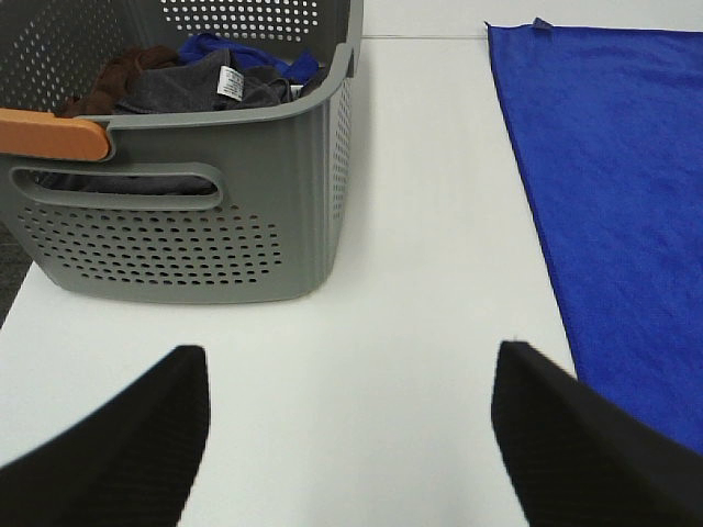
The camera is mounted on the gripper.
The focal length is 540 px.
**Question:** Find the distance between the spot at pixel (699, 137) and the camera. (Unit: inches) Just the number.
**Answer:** 22.0

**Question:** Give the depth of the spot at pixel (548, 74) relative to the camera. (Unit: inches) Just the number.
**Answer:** 25.0

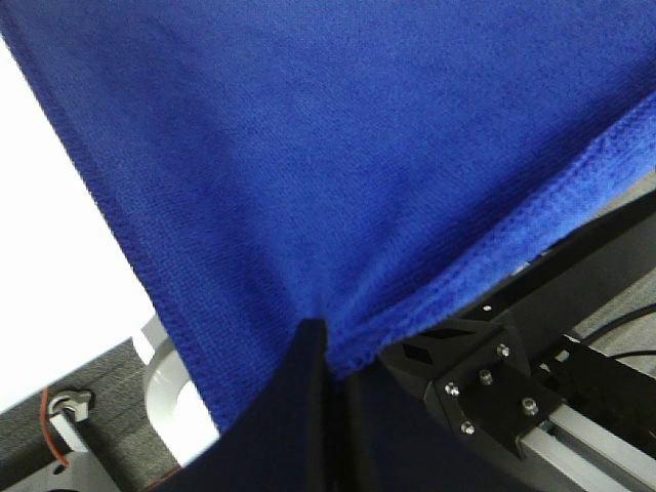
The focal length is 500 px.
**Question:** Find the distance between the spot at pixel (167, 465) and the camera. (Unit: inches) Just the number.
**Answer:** 39.7

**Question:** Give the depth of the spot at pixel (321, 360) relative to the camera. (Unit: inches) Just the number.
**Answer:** 3.8

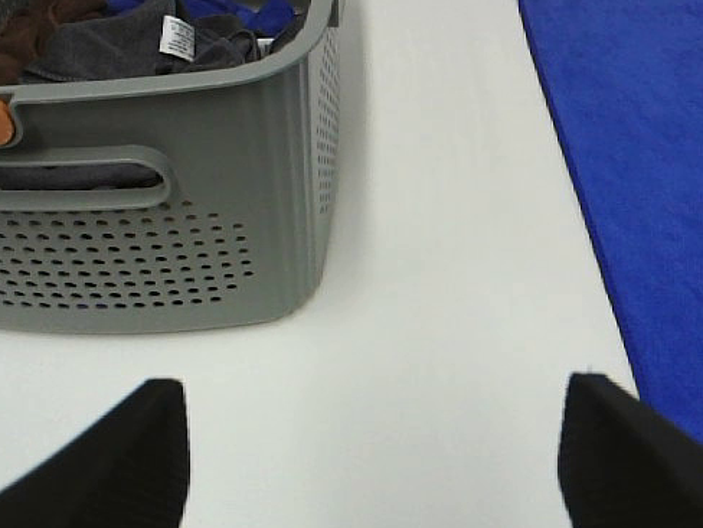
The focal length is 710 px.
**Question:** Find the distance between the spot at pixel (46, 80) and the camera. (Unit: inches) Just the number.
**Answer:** 18.7

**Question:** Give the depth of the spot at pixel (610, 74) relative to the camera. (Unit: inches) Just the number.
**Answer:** 22.7

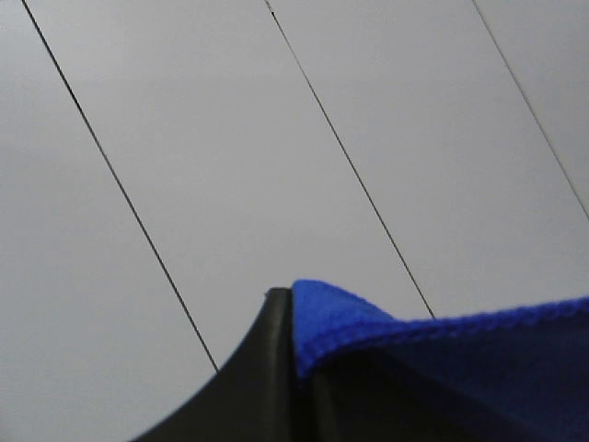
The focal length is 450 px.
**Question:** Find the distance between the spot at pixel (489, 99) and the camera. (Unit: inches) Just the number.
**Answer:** 34.6

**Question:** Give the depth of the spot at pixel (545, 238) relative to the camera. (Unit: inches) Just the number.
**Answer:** 35.5

